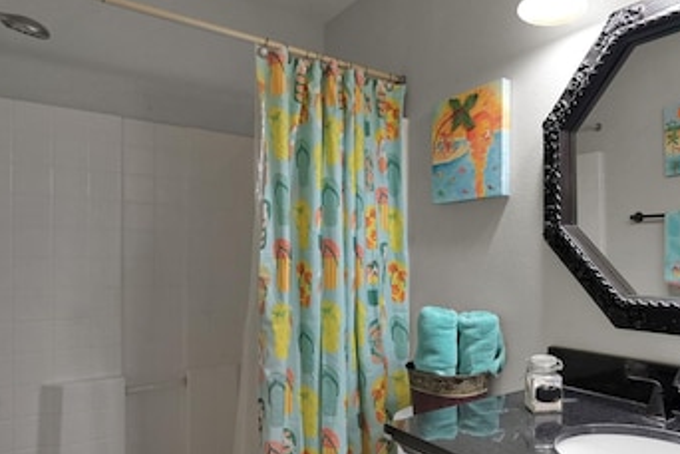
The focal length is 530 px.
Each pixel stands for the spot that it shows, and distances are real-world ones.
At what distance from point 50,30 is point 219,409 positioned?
168 centimetres

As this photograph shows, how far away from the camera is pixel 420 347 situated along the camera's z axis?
65.0 inches

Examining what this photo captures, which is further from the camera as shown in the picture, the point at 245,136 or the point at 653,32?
the point at 245,136

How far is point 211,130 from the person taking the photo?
8.78 feet

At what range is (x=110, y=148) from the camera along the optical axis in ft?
8.05

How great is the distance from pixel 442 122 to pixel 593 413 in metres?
1.11

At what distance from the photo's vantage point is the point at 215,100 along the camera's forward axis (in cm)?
269

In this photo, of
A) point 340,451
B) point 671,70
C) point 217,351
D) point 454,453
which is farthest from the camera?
point 217,351

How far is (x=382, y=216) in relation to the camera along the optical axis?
2.03 m

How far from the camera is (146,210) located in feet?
8.23

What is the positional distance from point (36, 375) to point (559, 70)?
2.18 m

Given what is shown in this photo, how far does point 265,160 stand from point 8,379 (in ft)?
4.24

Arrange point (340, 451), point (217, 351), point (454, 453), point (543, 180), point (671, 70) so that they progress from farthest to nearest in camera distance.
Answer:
1. point (217, 351)
2. point (340, 451)
3. point (543, 180)
4. point (671, 70)
5. point (454, 453)

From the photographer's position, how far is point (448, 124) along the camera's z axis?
182 centimetres

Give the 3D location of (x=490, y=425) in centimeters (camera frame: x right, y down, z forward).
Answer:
(33, 44, 110)

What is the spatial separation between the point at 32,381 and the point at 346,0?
2043 millimetres

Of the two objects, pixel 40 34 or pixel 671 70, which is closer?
pixel 671 70

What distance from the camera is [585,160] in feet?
4.48

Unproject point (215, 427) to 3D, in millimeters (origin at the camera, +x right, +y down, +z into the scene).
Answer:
(-531, 912, 2508)

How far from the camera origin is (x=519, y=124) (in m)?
1.57

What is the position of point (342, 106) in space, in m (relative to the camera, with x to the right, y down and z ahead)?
(0.03, -0.43, 1.99)

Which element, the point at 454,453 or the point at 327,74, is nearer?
the point at 454,453

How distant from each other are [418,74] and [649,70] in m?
1.00
